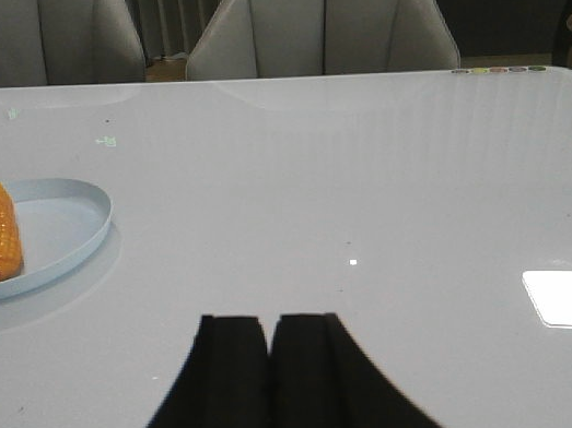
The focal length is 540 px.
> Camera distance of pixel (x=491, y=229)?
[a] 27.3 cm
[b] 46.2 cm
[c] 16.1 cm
[b] 46.2 cm
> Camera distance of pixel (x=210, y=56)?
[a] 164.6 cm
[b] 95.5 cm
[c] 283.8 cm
[b] 95.5 cm
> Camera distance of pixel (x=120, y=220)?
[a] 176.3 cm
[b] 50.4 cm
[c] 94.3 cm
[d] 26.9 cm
[b] 50.4 cm
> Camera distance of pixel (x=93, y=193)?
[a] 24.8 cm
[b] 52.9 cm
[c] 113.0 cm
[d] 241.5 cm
[b] 52.9 cm
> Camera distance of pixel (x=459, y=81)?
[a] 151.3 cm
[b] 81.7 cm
[b] 81.7 cm
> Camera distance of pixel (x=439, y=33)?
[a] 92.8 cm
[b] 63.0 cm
[a] 92.8 cm
